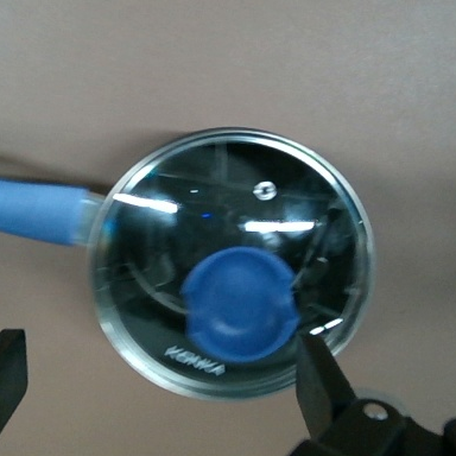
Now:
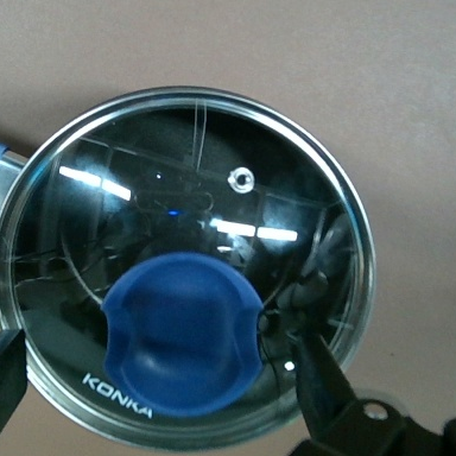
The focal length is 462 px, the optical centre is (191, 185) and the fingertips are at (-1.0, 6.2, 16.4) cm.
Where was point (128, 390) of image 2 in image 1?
[206, 350]
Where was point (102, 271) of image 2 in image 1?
[169, 268]
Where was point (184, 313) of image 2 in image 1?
[241, 288]
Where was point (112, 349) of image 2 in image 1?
[193, 320]
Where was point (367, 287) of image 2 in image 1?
[369, 259]
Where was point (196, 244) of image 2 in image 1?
[239, 240]
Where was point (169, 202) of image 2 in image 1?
[214, 212]
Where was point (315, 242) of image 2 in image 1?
[325, 227]
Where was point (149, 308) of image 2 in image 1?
[215, 288]
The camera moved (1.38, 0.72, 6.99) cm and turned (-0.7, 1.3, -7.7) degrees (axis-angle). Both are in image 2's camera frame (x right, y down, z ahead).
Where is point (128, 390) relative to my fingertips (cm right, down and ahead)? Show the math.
Match in image 1: (206, 350)
Lens distortion: small
Corrected for the turn = (206, 350) rotated by (0.7, -1.3, 7.7) degrees = (174, 344)
Disparity in x = 174 - 128 = 46 px
Pixels from centre = 174 - 191 = -17 px
Depth = (focal length * move right - pixels from centre * move ahead) / disparity = (462 * 1.38 - (-17) * 6.99) / 46 = (637.56 - (-118.83)) / 46 = 756.39 / 46 = 16.4 cm
Right of the camera = (x - centre x) * depth / focal length = (128 - 191) * 16.4 / 462 = -2.2 cm
Down from the camera = (y - centre y) * depth / focal length = (390 - 185) * 16.4 / 462 = 7.3 cm
From the fingertips = (right, down, depth) - fingertips = (-2.2, 7.3, 16.4) - (-1.0, 6.2, 16.4) = (-1.2, 1.1, 0.0) cm
Between the fingers? maybe
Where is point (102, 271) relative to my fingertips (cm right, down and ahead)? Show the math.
Match in image 1: (169, 268)
Lens distortion: small
Corrected for the turn = (169, 268) rotated by (0.7, -1.3, 7.7) degrees = (148, 258)
Disparity in x = 148 - 102 = 46 px
Pixels from centre = 148 - 191 = -43 px
Depth = (focal length * move right - pixels from centre * move ahead) / disparity = (462 * 1.38 - (-43) * 6.99) / 46 = (637.56 - (-300.57)) / 46 = 938.13 / 46 = 20.4 cm
Right of the camera = (x - centre x) * depth / focal length = (102 - 191) * 20.4 / 462 = -3.9 cm
Down from the camera = (y - centre y) * depth / focal length = (271 - 185) * 20.4 / 462 = 3.8 cm
From the fingertips = (right, down, depth) - fingertips = (-3.9, 3.8, 20.4) - (-1.0, 6.2, 16.4) = (-2.9, -2.4, 4.0) cm
Between the fingers? no
